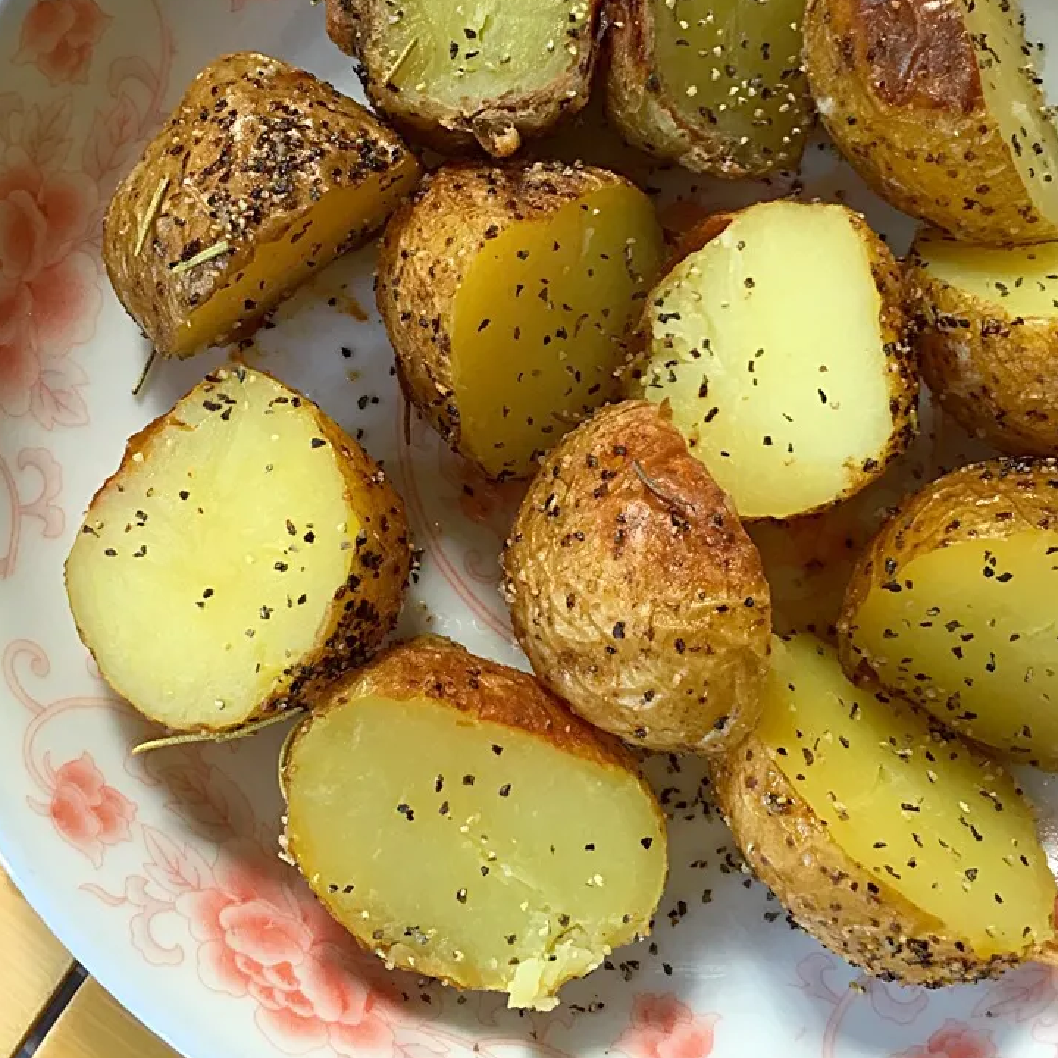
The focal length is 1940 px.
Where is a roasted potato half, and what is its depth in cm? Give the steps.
Pixel: (472, 825)
Opposite edges: (307, 719), (642, 933)
Size in pixels = √((642 − 307)² + (933 − 719)²) = 398 px
Real size ≈ 4.8 cm
Depth = focal length × real size / size in pixels = 1940 × 4.8 / 398 = 23.4 cm
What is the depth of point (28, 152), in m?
0.254
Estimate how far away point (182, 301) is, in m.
0.235
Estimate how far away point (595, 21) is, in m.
0.239
